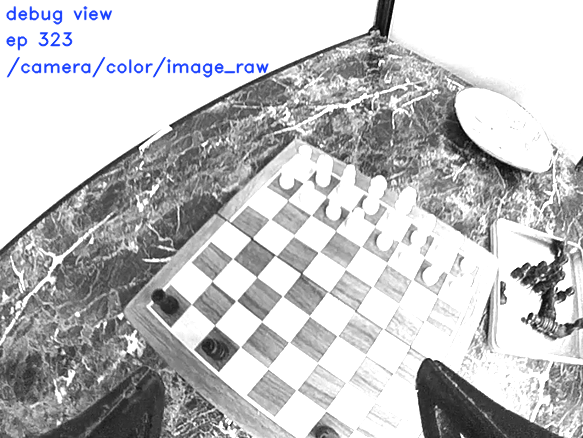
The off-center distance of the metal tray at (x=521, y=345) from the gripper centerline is twenty-six centimetres right.
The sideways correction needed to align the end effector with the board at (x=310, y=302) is two centimetres right.
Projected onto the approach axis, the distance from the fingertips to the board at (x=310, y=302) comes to sixteen centimetres.
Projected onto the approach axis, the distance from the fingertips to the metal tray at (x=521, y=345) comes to twelve centimetres.
